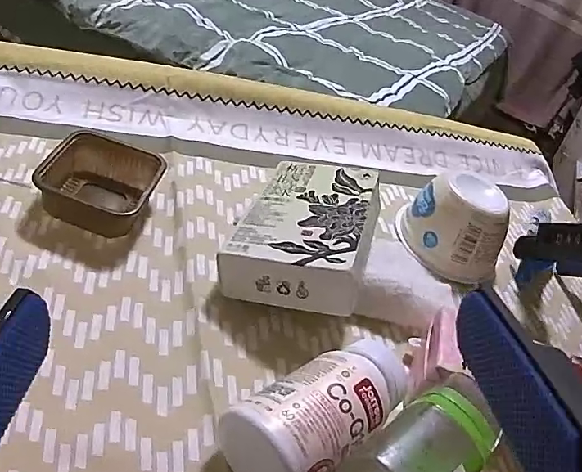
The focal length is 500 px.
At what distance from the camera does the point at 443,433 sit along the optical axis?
20.0 centimetres

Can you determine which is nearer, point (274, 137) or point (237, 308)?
point (237, 308)

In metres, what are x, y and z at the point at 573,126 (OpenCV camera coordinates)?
(1.329, -0.456, 2.041)

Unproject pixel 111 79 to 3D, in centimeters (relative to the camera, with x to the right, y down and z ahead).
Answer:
(-15.2, -13.0, 39.2)

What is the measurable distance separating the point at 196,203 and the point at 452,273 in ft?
0.624

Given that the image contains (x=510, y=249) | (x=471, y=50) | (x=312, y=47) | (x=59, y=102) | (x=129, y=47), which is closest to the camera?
(x=59, y=102)

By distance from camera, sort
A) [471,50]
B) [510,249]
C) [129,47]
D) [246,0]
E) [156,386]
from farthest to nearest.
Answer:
1. [471,50]
2. [246,0]
3. [129,47]
4. [510,249]
5. [156,386]

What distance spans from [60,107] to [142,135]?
7.3cm

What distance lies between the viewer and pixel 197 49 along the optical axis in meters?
0.965

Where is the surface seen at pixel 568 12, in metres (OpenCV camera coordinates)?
(1.732, -1.270, 2.500)

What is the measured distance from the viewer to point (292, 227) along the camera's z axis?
28.5 cm

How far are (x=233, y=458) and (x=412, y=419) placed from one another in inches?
3.07

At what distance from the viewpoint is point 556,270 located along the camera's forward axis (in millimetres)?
396

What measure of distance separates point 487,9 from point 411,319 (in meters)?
3.042

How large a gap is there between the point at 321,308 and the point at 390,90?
2.863ft

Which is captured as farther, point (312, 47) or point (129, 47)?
point (312, 47)

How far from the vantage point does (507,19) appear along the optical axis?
2.693 meters

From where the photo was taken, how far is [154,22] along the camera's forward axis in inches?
39.57

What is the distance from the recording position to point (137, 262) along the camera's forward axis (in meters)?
0.284

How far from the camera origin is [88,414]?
20.7cm

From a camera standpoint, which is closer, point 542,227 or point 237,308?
point 237,308

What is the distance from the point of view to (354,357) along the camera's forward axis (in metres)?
0.225

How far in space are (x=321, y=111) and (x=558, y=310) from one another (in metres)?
0.279
